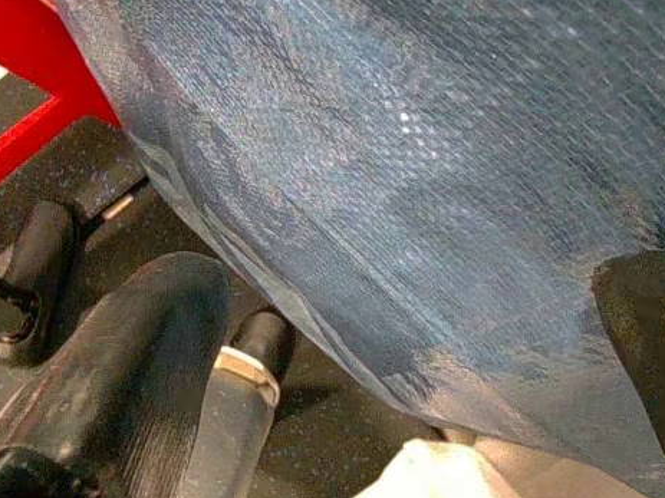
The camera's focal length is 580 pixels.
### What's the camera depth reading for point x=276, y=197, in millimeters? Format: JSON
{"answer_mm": 206}

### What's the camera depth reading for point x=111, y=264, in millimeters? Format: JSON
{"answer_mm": 714}

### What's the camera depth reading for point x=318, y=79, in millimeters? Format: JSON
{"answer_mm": 130}

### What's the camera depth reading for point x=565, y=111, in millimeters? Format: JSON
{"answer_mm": 88}

